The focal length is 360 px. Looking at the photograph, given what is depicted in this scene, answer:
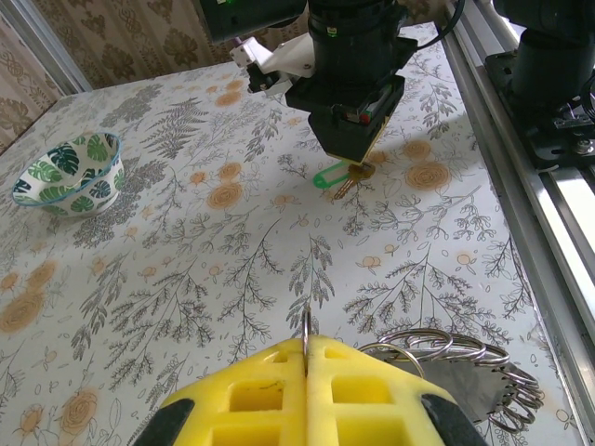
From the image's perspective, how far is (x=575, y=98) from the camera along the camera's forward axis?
1.065ft

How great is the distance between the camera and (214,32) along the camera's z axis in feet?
0.64

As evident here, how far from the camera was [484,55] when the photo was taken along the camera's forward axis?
0.45 metres

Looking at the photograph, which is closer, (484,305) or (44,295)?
(484,305)

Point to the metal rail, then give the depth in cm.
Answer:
(548,185), 29.5 cm

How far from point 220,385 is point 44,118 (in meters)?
0.78

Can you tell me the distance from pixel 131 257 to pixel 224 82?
1.130 feet

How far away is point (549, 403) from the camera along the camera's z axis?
195mm

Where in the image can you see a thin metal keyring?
(306,323)

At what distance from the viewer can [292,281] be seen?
289 millimetres

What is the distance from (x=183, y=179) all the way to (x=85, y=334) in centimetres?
19.2

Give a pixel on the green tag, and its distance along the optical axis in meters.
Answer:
(327, 175), 0.364 meters

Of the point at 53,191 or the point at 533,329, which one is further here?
the point at 53,191

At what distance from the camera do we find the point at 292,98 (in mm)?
266

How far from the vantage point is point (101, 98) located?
65.9 cm

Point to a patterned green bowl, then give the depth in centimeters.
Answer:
[70, 172], 44.1 centimeters

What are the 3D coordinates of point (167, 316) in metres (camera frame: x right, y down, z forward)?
(-0.109, 0.076, 0.295)

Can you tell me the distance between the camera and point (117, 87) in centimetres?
67.6

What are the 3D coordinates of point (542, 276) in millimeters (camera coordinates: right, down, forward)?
(165, 36, 245)

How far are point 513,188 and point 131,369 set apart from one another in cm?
33.9

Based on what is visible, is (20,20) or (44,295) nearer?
(44,295)
